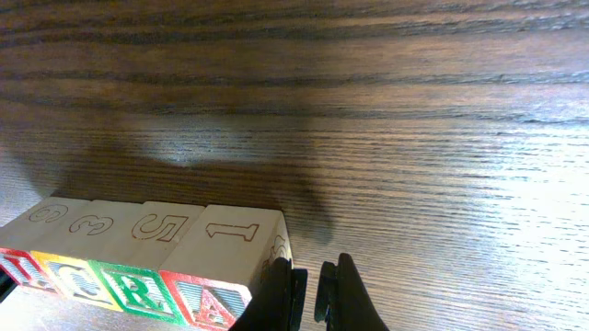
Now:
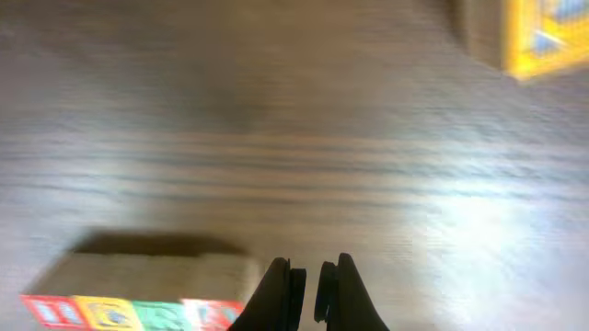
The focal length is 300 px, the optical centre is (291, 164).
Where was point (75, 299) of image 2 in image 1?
[33, 255]
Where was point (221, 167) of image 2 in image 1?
[208, 43]
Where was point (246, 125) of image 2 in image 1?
out of view
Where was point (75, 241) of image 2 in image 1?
[51, 180]
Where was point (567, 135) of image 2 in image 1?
out of view
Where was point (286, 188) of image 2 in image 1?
[326, 80]
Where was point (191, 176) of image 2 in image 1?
[166, 65]
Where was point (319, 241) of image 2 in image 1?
[388, 194]
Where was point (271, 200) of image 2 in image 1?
[298, 110]
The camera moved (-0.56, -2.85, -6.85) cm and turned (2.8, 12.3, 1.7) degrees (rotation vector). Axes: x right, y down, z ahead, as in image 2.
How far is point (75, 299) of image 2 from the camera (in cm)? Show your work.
Same point in image 1: (33, 255)
Lens distortion: small
Without the rotation = (33, 255) rotated by (-2.8, -12.3, -1.7) degrees = (-110, 309)
Shift in x = -110 - 75 = -185 px
Pixels from centre = -110 - 291 = -401 px
Depth = (focal length * move right - pixels from centre * move ahead) / shift = (300 * (-0.56) - (-401) * (-6.85)) / (-185) = (-168 - 2746.85) / (-185) = -2914.85 / (-185) = 15.8 cm
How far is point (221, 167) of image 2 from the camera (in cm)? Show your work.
Same point in image 1: (208, 43)
Lens distortion: small
Without the rotation = (208, 43) rotated by (-2.8, -12.3, -1.7) degrees = (132, 54)
Shift in y = 54 - 167 = -113 px
Pixels from centre = 54 - 164 = -110 px
Depth = (focal length * move down - pixels from centre * move ahead) / shift = (300 * (-2.85) - (-110) * (-6.85)) / (-113) = (-855 - 753.5) / (-113) = -1608.5 / (-113) = 14.2 cm
